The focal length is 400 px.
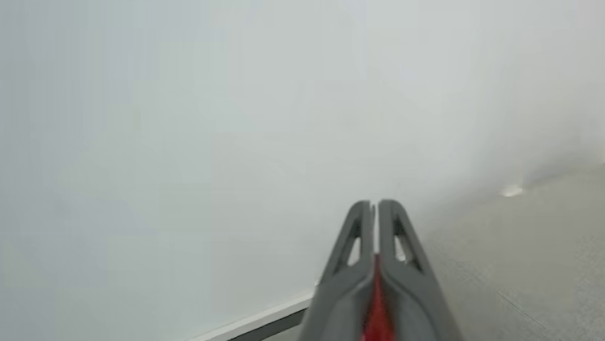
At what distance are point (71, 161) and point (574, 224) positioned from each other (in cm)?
68.9

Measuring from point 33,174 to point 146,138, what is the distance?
5.08 inches

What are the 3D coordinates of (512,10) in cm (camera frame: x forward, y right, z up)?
(75.6, 43.1, 33.2)

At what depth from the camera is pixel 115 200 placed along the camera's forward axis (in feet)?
1.857

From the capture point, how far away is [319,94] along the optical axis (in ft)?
2.094

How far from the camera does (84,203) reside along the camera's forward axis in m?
0.548

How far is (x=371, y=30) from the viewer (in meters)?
0.633

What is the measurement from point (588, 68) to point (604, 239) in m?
0.705

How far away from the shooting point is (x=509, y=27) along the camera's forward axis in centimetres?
76.9

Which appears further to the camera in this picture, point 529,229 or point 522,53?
point 522,53

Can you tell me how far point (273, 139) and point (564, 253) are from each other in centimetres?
45.7

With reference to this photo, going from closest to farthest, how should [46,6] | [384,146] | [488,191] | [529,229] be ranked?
[46,6] → [529,229] → [384,146] → [488,191]

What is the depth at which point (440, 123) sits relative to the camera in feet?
2.612

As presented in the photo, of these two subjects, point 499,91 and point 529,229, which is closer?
point 529,229

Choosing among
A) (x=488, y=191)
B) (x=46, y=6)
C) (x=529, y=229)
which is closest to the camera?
(x=46, y=6)

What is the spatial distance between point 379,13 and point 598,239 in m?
0.477

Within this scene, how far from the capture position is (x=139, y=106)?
532mm

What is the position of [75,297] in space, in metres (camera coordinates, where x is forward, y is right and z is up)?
(0.595, -0.315, -0.179)

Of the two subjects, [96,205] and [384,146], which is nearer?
[96,205]

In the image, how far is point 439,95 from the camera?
759 millimetres

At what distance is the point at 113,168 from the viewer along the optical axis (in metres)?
0.548

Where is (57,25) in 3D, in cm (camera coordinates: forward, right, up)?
(46.0, -25.8, 15.4)

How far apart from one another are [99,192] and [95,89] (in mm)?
135
